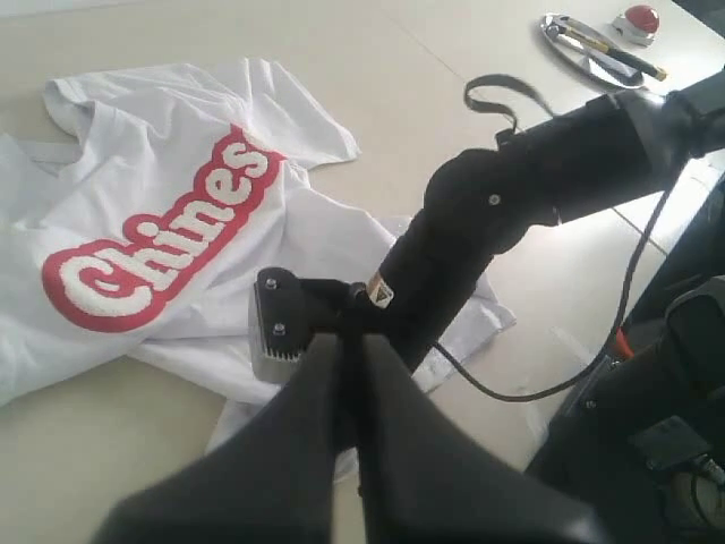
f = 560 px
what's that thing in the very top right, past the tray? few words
a red dome push-button

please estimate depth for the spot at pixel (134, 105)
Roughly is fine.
Depth: 60 cm.

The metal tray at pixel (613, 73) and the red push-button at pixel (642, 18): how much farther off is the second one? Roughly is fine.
20 cm farther.

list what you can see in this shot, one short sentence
A white shirt with red and white lettering, a black robot arm with a cable, a metal tray holding a pen-like tool, and a red push-button on a pale table.

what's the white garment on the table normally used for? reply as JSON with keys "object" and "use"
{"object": "T-shirt", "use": "worn on the upper body as clothing"}

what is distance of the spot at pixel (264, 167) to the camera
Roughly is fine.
I'd estimate 61 cm.

